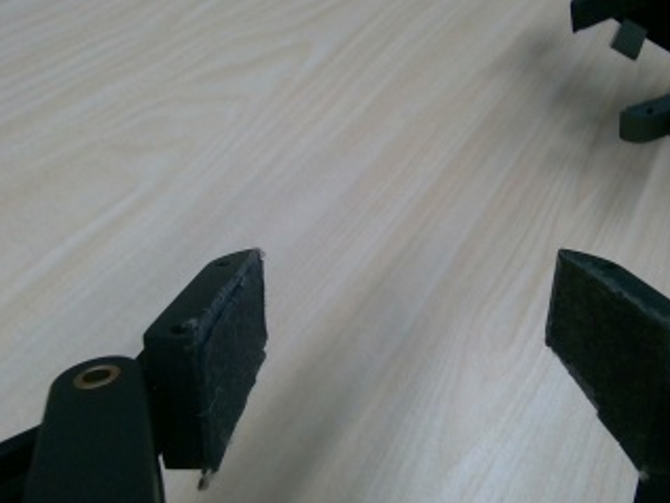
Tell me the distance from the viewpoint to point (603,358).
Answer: 79 millimeters
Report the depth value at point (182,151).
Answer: 208 millimeters
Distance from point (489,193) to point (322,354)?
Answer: 122 millimeters
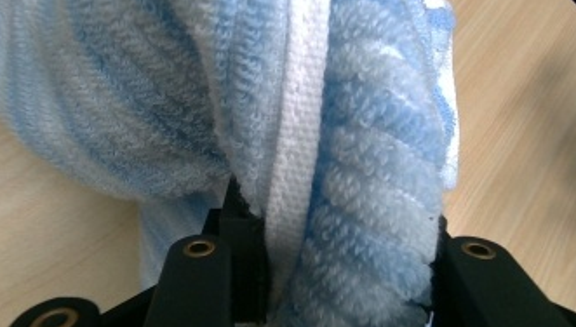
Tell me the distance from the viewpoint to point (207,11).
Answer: 66 millimeters
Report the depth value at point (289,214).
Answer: 74 millimeters
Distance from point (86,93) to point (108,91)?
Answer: 6 millimeters
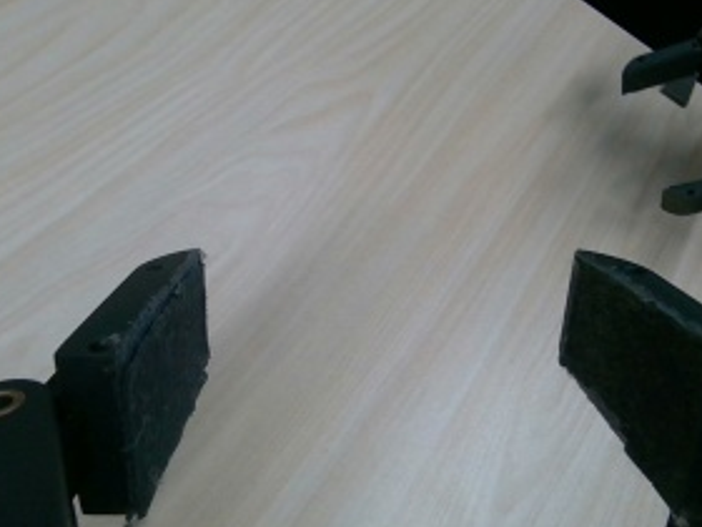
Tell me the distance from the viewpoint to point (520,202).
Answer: 307 millimeters
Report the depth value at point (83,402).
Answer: 66 millimeters
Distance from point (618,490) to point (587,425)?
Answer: 29 millimeters
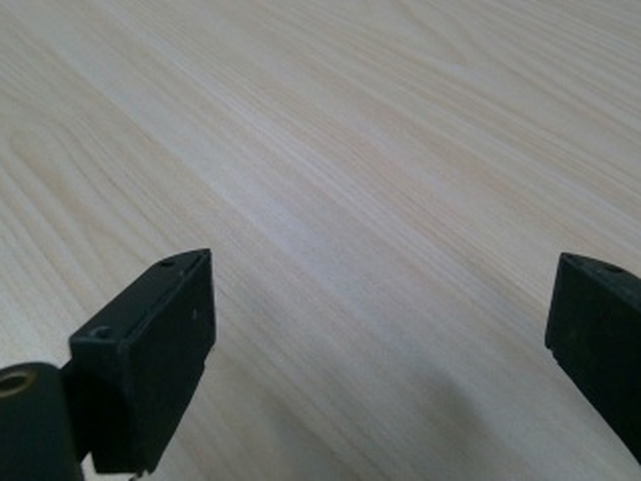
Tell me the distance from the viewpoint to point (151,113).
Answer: 177 millimeters
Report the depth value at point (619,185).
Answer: 167 millimeters
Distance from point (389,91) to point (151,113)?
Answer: 100 millimeters
